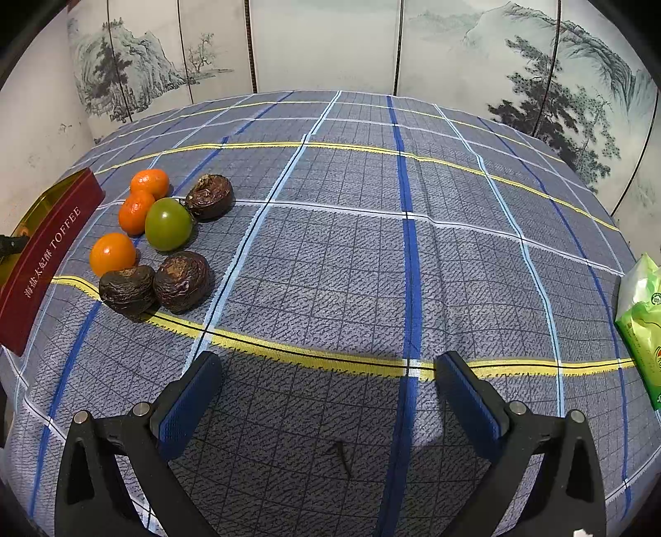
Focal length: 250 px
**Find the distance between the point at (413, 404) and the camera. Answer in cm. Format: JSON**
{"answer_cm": 9.8}

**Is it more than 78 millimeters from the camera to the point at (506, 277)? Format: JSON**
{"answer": true}

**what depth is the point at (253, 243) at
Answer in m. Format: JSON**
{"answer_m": 0.157}

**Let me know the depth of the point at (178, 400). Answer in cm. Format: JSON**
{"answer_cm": 6.7}

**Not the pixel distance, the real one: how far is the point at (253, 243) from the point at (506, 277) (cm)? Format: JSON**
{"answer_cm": 16.8}

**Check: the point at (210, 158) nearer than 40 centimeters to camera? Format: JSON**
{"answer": true}

